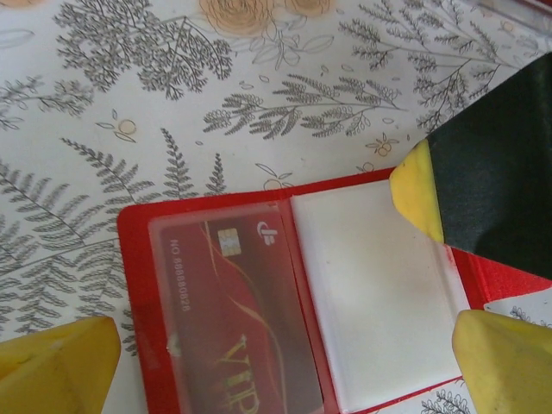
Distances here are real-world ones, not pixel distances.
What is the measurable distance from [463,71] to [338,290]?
15.4 centimetres

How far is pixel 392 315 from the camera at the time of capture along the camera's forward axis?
158 mm

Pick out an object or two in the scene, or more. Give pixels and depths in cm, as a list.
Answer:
- red credit card [220, 336]: 13.6 cm

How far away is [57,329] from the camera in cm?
8.2

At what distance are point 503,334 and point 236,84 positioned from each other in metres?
0.15

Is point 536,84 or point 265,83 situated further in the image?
point 265,83

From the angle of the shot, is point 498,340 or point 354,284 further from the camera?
point 354,284

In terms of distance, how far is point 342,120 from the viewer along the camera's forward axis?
0.585 feet

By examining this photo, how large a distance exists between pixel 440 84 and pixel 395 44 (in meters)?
0.04

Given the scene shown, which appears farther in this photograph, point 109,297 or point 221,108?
point 221,108

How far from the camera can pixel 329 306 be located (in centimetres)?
15.2

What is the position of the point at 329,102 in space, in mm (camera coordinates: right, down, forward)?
(27, -56, 179)

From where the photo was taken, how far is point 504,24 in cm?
21.5

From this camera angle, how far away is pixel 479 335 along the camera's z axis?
8.2cm

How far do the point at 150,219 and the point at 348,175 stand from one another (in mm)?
98

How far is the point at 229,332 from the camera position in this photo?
137 mm

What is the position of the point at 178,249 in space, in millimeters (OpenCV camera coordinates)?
(-42, 18, 142)

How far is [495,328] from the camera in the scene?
0.08 metres
